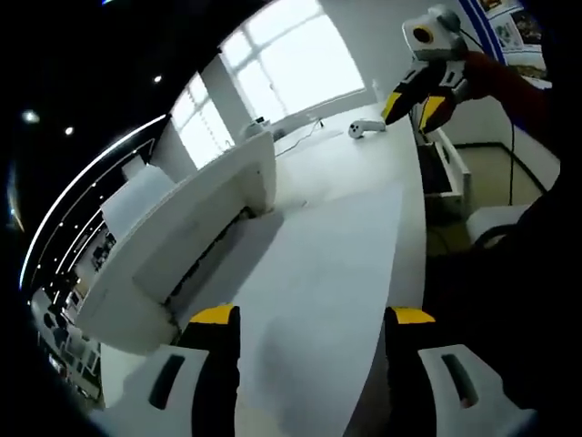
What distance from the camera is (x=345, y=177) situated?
14.64 inches

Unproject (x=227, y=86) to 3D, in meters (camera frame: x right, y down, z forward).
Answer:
(-1.284, -2.149, 2.327)

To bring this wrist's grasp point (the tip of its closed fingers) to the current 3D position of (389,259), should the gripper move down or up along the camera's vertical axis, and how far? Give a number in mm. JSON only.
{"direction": "up", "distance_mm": 26}

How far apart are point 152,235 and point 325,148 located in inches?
22.97

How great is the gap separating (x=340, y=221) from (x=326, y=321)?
0.10 m

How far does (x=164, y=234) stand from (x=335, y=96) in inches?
96.28

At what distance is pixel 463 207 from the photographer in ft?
0.98

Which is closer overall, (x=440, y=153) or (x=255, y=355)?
(x=255, y=355)

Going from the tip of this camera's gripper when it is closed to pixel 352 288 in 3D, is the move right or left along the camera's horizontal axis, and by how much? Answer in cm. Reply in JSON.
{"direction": "right", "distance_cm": 3.1}

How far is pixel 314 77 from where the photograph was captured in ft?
6.27

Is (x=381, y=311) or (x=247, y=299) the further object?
(x=247, y=299)

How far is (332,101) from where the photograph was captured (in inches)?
80.01

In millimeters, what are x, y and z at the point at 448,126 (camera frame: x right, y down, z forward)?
(1643, -1098, 1590)

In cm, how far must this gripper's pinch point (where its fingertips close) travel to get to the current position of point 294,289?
2.3

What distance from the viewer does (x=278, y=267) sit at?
182mm

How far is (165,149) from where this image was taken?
412.9cm

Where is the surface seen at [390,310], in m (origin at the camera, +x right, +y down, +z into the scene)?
(0.048, 0.053, 0.096)

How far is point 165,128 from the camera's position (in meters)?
3.58

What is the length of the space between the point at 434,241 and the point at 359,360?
0.34 meters

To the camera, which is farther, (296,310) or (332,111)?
(332,111)

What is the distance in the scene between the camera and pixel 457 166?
0.954 feet

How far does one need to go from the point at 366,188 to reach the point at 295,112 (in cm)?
250.2

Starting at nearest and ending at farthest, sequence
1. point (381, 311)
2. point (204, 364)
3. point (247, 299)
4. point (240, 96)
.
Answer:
point (204, 364) → point (381, 311) → point (247, 299) → point (240, 96)

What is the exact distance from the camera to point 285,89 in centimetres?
214.9

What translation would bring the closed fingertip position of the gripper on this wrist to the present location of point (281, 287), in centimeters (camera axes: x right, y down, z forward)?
(-2.0, 0.6, 3.1)

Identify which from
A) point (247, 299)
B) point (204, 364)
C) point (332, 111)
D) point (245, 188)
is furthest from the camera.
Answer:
point (332, 111)

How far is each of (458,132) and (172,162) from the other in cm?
640.8
